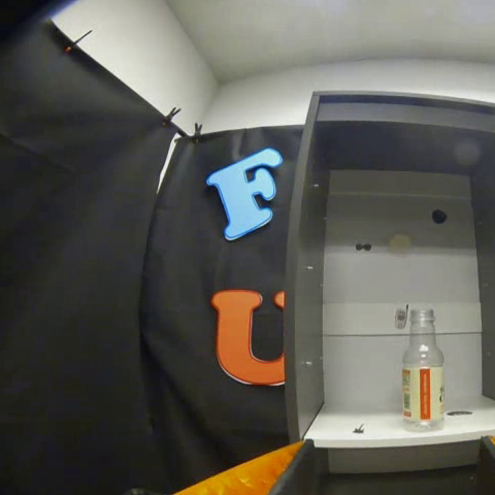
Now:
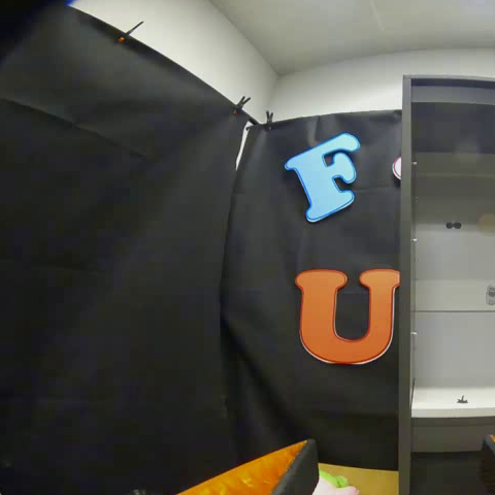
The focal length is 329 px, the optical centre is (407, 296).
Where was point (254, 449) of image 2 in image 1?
[180, 465]
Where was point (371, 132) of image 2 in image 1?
[294, 147]
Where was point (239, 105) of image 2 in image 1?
[169, 117]
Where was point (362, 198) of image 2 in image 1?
[280, 216]
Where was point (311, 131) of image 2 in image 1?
[237, 144]
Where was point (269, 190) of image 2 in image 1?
[190, 206]
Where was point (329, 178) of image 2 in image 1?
[249, 195]
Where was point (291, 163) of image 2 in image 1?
[213, 178]
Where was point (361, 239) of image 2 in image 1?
[276, 259]
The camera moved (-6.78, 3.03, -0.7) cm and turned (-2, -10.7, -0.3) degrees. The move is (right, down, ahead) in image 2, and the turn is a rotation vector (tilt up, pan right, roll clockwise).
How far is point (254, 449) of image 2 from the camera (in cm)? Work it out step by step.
Match in image 1: (180, 465)
Lens distortion: too large to triangulate
Depth by eye ≈ 85.1 cm
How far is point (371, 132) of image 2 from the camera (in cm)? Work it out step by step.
Match in image 1: (294, 147)
Lens distortion: too large to triangulate
Depth by eye ≈ 101.1 cm
